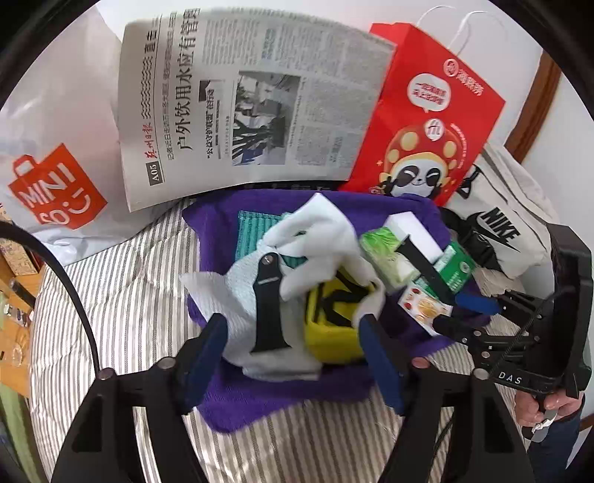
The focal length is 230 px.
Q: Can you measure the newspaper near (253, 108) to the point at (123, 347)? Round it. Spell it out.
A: twenty-six centimetres
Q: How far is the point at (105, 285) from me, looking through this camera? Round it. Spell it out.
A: nineteen centimetres
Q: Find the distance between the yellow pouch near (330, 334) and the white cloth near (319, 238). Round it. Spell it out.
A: seven centimetres
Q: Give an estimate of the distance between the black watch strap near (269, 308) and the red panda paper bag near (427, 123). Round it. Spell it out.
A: thirty centimetres
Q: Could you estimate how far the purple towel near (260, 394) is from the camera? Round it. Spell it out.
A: fourteen centimetres
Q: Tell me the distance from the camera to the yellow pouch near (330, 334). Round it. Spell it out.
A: fifteen centimetres
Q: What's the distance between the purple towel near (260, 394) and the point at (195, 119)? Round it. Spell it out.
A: twenty-four centimetres
